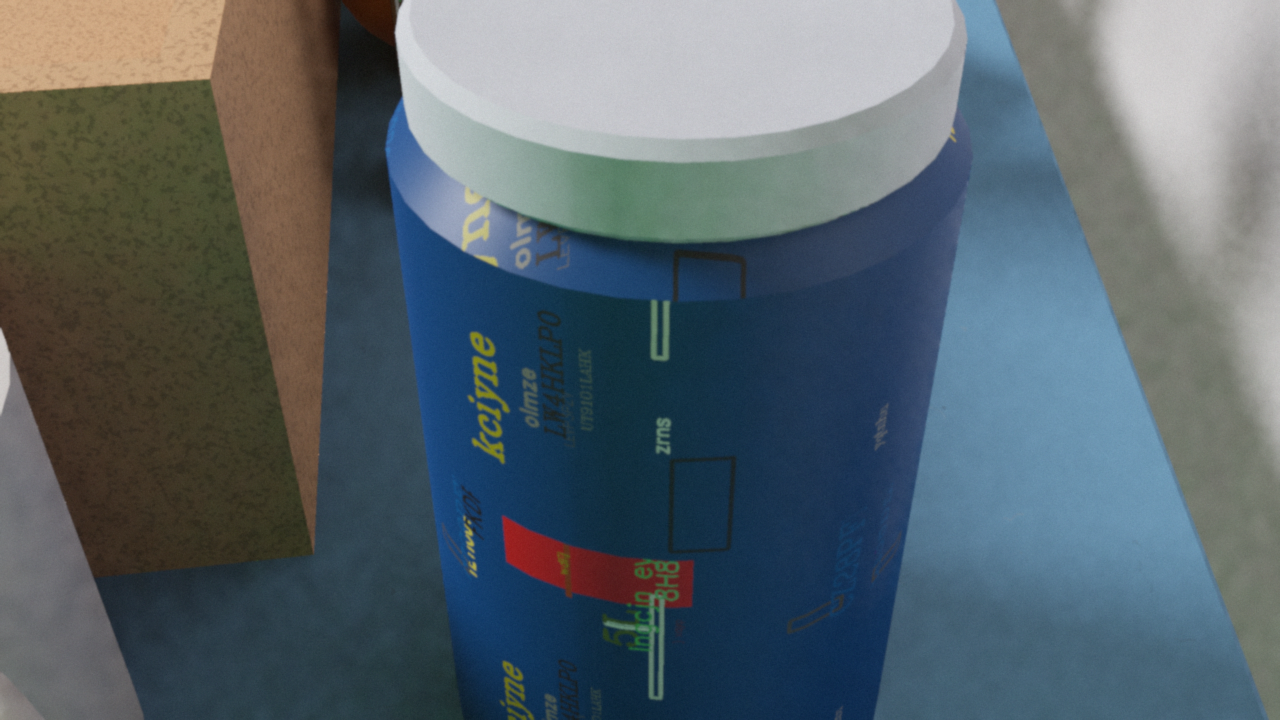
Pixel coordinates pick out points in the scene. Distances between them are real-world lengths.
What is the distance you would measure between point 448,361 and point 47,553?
0.081 meters

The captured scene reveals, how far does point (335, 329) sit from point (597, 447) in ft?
0.670

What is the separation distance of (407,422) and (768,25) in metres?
0.190

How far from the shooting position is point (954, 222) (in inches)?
7.66

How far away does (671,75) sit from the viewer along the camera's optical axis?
0.177m

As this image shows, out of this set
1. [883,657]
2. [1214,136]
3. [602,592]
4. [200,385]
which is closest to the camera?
[602,592]

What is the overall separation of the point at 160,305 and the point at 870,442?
0.143m

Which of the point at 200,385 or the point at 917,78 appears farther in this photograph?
the point at 200,385

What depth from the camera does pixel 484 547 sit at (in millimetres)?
221

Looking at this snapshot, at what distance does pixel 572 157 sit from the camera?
0.168 m

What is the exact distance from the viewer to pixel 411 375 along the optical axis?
0.365 metres

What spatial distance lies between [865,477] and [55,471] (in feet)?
0.577

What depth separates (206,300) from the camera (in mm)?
269

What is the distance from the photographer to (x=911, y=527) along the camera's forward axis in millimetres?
323

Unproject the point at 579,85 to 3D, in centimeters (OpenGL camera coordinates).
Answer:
(-0.8, 3.4, -17.5)

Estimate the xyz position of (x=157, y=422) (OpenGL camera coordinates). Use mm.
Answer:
(-99, -13, -286)

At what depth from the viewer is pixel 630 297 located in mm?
174

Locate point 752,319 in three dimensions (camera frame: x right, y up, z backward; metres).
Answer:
(0.014, 0.005, -0.177)

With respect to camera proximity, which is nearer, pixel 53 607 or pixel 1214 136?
pixel 53 607

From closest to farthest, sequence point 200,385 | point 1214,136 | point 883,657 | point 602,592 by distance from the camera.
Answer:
point 602,592
point 883,657
point 200,385
point 1214,136

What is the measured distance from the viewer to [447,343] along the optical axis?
198 mm

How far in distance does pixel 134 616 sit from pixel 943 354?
8.27 inches
